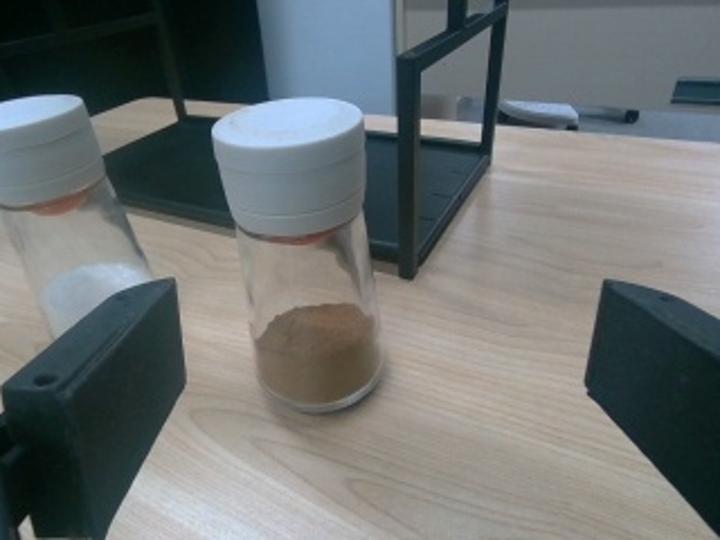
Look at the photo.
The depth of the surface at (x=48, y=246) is 28 centimetres.
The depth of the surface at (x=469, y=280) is 39 centimetres.
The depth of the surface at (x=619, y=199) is 49 centimetres.
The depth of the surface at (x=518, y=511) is 23 centimetres.
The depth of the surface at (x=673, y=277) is 38 centimetres.
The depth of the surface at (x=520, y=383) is 30 centimetres.
